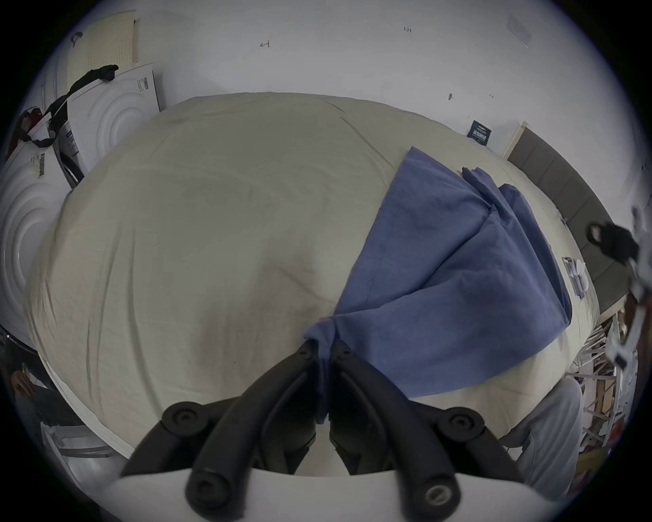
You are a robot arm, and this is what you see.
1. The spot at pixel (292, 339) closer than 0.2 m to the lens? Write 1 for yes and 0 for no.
1
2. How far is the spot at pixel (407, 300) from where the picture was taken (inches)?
5.6 in
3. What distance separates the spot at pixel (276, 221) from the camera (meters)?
0.183 m
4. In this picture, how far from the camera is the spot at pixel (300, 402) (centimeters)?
6.9 cm
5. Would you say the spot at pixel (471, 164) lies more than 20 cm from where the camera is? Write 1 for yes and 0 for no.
1
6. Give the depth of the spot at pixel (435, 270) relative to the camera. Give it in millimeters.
174 mm
